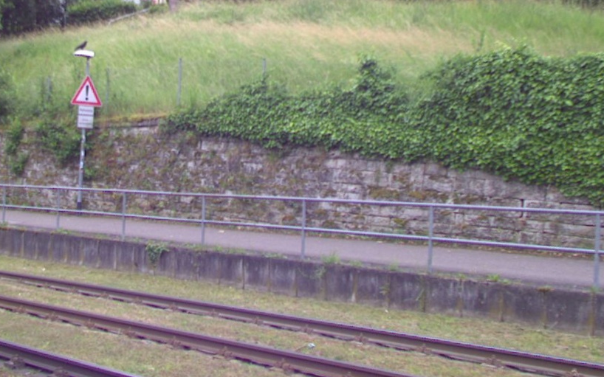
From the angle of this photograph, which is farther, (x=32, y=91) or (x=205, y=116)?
(x=32, y=91)

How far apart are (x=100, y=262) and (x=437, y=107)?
21.7 ft

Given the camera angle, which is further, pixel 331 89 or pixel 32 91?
pixel 32 91

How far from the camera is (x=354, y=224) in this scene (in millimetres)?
13799

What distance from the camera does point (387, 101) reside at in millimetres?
13628

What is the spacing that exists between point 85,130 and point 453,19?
13014 mm

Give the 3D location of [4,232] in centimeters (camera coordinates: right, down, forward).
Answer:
(-642, 93, 1527)

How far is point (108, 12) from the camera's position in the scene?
37031mm

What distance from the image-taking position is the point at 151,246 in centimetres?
1280

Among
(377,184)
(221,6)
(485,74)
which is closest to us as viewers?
(485,74)

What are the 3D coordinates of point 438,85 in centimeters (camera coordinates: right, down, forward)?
(234, -175, 1322)

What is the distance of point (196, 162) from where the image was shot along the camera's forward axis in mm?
16180

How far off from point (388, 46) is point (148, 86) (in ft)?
20.3

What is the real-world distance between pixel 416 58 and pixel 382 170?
400 cm

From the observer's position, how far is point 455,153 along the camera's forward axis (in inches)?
502

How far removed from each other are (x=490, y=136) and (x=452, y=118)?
0.76 metres

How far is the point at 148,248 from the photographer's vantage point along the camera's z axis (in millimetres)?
12737

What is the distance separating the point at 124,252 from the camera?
13043 millimetres

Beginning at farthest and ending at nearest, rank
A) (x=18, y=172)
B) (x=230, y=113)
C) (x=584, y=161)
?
(x=18, y=172)
(x=230, y=113)
(x=584, y=161)

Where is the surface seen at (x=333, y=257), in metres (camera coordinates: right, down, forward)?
(0.42, 0.96, 10.77)

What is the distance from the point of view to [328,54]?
17526 millimetres

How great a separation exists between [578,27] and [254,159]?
12502 millimetres

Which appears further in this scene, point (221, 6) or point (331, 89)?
point (221, 6)
